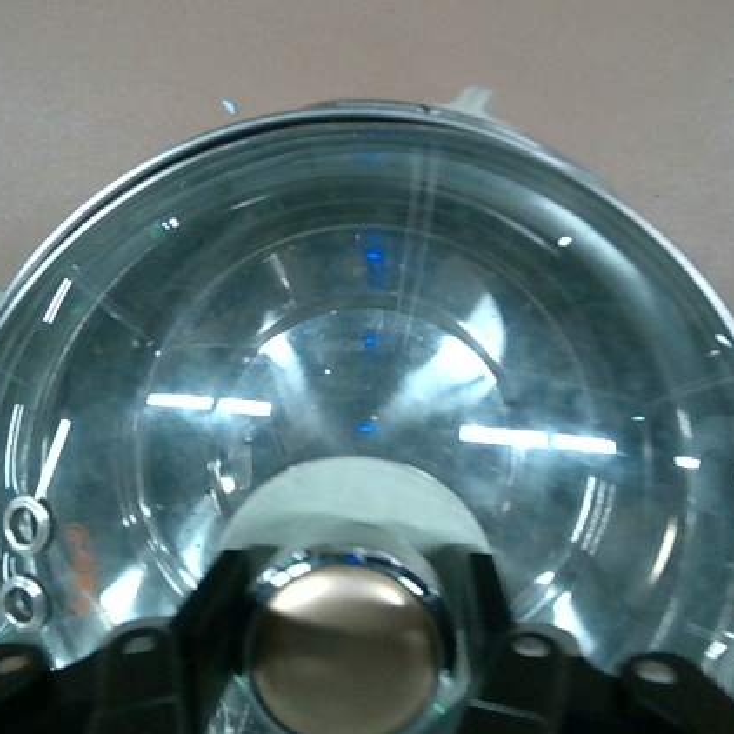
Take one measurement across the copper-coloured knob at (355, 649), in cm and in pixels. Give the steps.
True size: about 3.8 cm
Opposite edges: (261, 697), (429, 613)
Size in pixels = sqrt((429 - 261)^2 + (697 - 613)^2) = 188 px
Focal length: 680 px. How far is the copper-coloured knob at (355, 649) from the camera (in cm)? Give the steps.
Depth = focal length * true size / size in pixels = 680 * 3.8 / 188 = 13.7 cm
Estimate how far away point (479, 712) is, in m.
0.091
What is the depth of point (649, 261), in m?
0.189
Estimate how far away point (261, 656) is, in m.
0.135
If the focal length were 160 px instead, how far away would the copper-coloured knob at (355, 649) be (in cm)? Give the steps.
Depth = focal length * true size / size in pixels = 160 * 3.8 / 188 = 3.2 cm
